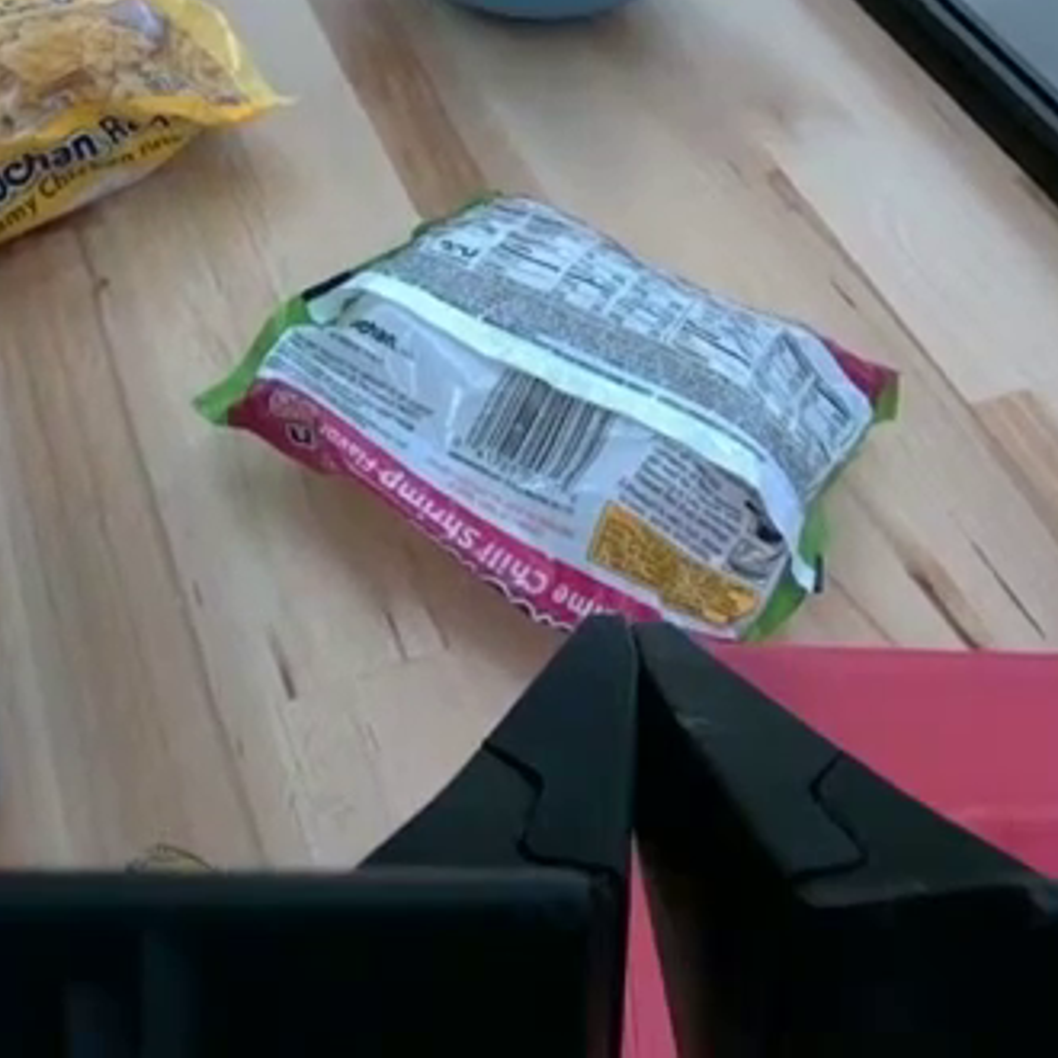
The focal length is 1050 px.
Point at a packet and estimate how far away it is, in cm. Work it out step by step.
Position in the image: (594, 421)
Opposite edges: (299, 298), (818, 544)
Span in pixels = sqrt((818 - 299)^2 + (544 - 298)^2) = 574 px
Actual span ≈ 13.8 cm
Distance = focal length * actual span / span in pixels = 1050 * 13.8 / 574 = 25.2 cm
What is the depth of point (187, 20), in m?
0.323
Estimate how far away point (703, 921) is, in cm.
7.5
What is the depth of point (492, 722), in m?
0.236
